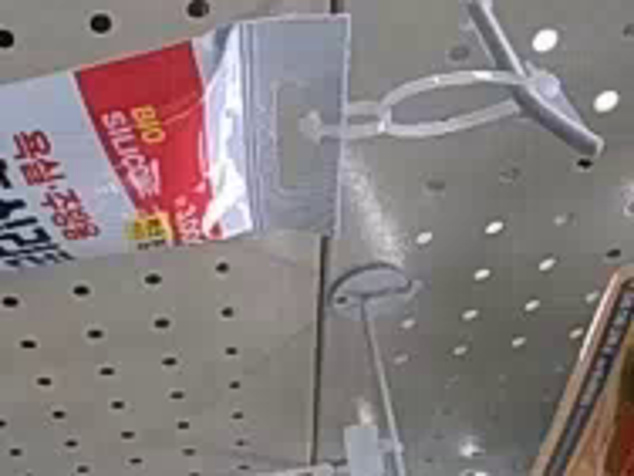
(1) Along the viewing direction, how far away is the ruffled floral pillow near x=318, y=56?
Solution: The camera can't see the ruffled floral pillow from here.
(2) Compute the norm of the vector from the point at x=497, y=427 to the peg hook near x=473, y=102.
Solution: 24.4 cm
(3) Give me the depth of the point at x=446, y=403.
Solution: 41.5 cm
